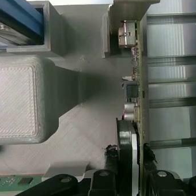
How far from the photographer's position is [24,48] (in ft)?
0.57

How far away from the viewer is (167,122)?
0.711ft

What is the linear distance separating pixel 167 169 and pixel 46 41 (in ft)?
0.53

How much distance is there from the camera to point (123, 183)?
13.9 centimetres

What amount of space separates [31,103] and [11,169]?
6.91 inches

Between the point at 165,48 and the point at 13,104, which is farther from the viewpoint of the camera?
the point at 165,48

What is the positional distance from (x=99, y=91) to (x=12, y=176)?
0.11 metres

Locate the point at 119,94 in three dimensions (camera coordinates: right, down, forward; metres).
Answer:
(0.020, -0.004, 0.213)

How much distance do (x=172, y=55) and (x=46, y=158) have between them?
0.15m

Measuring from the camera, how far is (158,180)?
0.322 ft

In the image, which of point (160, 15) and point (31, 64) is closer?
point (31, 64)

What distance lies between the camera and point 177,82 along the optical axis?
21.3 cm

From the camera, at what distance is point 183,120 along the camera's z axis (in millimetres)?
215

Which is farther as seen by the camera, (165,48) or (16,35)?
(165,48)

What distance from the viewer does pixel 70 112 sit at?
217 mm

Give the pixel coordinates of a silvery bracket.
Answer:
(127,4)

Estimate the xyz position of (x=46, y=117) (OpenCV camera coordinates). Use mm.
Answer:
(-16, 6, 75)

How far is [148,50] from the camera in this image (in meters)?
0.21
